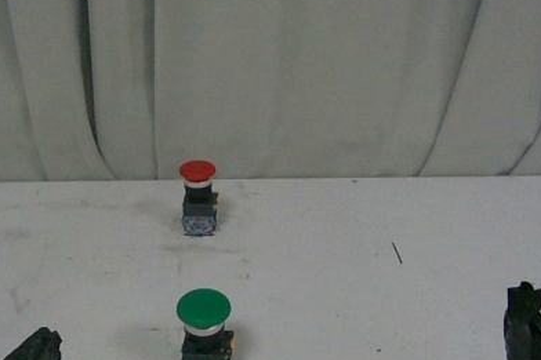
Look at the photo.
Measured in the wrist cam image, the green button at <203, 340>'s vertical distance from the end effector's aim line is 20.4 cm down.
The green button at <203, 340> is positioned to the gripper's left.
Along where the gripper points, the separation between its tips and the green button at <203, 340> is 21.1 cm.
